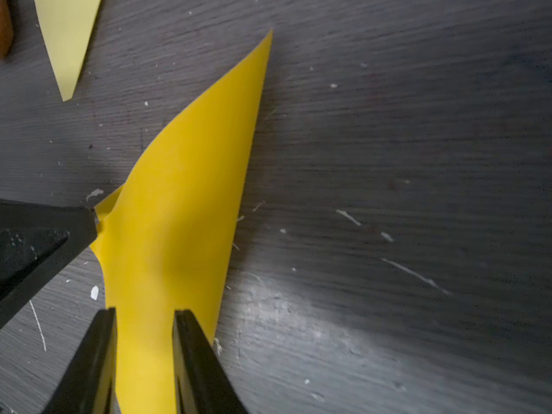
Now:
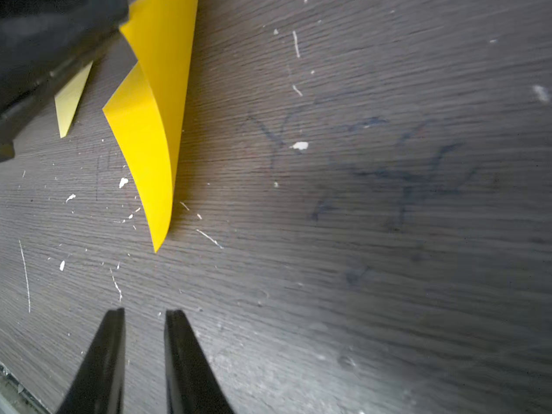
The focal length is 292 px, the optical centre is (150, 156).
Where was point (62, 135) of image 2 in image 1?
[66, 98]
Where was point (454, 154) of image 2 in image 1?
out of view
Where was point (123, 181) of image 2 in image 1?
hidden
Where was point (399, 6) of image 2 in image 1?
out of view
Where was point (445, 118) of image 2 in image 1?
out of view
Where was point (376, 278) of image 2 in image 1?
out of view
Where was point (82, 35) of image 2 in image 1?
moved
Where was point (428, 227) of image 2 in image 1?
out of view
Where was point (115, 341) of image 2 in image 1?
on the gripper
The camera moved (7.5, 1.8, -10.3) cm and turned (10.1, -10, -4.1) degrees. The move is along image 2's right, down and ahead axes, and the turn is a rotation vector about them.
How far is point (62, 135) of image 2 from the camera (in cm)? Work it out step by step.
Match in image 1: (66, 98)
Lens distortion: small
With the camera's turn undone = (66, 98) rotated by (-10.1, 10, 4.1) degrees = (123, 148)
Shift in x = 123 - 62 = 61 px
Pixels from centre = 123 - 150 = -27 px
Depth = (focal length * move right - pixels from centre * move ahead) / shift = (292 * 7.5 - (-27) * (-10.3)) / 61 = (2190 - 278.1) / 61 = 1911.9 / 61 = 31.3 cm
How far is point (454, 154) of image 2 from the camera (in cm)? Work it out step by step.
Match in image 1: out of view, so can't triangulate
Depth ~ 11.6 cm
